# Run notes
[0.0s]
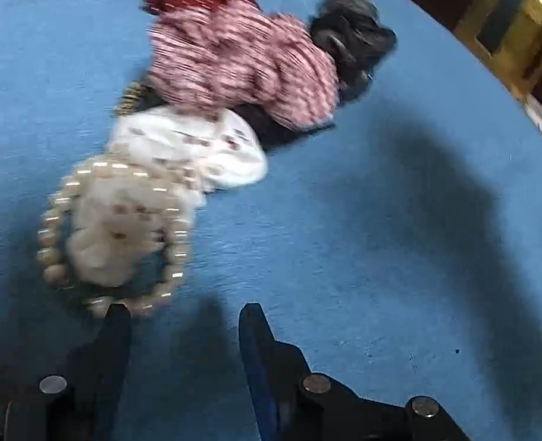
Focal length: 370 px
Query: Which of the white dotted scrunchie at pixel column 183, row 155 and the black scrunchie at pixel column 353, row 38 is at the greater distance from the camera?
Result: Looks like the black scrunchie.
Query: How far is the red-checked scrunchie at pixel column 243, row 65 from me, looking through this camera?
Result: Looks like 153mm.
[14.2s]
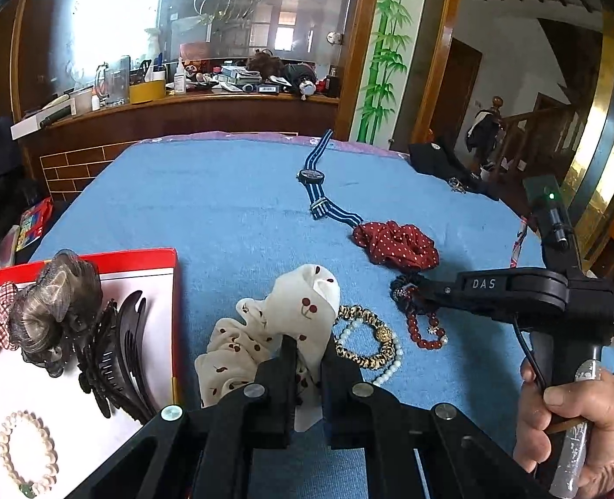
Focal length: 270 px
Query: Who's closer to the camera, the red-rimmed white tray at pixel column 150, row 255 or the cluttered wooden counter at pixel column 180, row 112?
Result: It looks like the red-rimmed white tray is nearer.
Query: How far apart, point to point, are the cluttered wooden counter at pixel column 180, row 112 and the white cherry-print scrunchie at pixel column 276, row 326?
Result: Around 711mm, point to point.
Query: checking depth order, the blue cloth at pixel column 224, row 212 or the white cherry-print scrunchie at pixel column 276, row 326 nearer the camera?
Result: I'd say the white cherry-print scrunchie.
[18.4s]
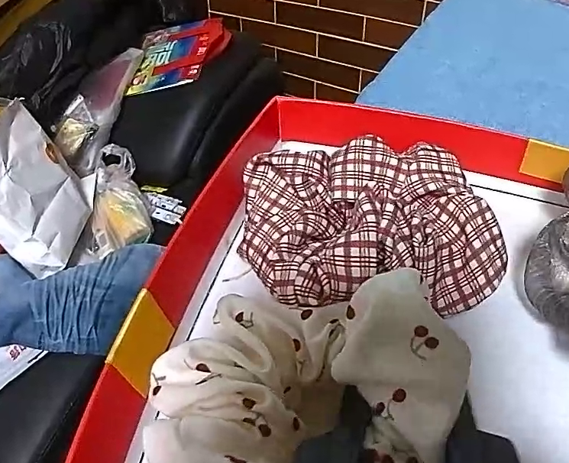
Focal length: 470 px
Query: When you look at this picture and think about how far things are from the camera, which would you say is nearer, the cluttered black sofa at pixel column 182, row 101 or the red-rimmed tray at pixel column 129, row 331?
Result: Going with the red-rimmed tray.
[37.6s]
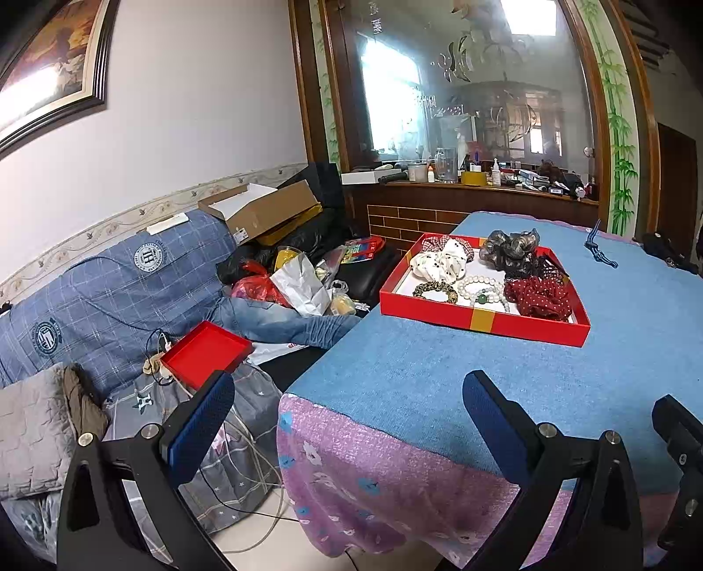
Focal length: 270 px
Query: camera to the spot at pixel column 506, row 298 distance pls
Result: Around 322mm.
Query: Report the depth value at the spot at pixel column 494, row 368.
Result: Roughly 234mm.
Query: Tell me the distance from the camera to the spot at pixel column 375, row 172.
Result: Looks like 1160mm.
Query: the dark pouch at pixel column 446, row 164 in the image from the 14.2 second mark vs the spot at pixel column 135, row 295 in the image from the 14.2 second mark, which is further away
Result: The dark pouch at pixel column 446, row 164 in the image from the 14.2 second mark is the farther one.
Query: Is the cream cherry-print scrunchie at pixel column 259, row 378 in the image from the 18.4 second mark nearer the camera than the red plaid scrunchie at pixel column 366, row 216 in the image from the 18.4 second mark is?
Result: Yes.
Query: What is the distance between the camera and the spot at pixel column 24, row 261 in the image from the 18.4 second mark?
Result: The camera is 576mm from the spot at pixel column 24, row 261 in the image from the 18.4 second mark.
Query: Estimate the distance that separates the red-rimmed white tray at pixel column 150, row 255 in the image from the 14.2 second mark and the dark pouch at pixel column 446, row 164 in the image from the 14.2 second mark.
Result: It's about 607mm.
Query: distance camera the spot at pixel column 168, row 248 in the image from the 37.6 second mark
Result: The camera is 922mm from the spot at pixel column 168, row 248 in the image from the 37.6 second mark.
